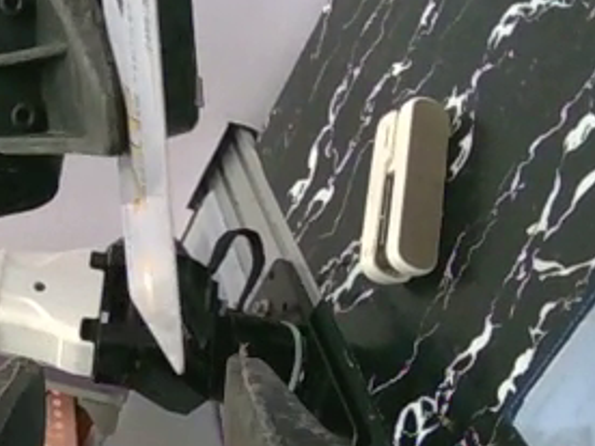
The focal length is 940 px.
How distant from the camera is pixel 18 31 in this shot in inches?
9.47

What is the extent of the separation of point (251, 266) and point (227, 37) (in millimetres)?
211

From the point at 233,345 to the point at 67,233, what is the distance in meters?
0.348

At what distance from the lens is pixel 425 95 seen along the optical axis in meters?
0.592

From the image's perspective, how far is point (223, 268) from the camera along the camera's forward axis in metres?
0.792

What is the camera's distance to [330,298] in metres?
0.615

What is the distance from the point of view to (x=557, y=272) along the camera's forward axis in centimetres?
44.1

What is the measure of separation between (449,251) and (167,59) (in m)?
0.293

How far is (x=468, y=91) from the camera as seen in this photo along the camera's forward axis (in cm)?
55.0

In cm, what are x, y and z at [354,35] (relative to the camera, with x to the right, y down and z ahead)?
(3.9, -13.7, 70.6)

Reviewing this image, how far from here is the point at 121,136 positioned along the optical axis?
0.191 metres

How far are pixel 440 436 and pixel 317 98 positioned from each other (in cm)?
32.9

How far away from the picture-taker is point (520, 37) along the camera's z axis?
52.5 cm

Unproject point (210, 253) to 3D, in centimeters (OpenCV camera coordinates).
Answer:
(-8.0, 2.7, 83.3)

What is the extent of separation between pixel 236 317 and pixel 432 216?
145mm

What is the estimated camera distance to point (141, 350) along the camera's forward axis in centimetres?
53.3

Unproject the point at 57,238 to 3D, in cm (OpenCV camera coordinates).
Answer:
(-23.2, 1.4, 87.7)
